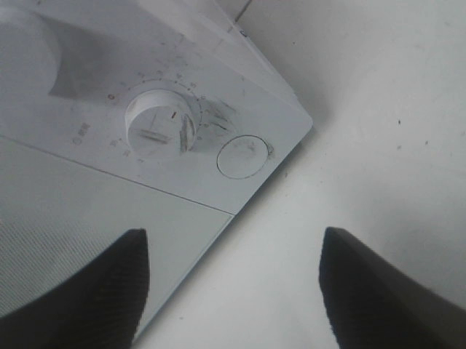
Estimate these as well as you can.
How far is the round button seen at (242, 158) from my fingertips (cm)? 12.3
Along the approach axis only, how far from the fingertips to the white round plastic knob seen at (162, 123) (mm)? 83
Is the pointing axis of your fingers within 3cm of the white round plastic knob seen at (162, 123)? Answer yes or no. no
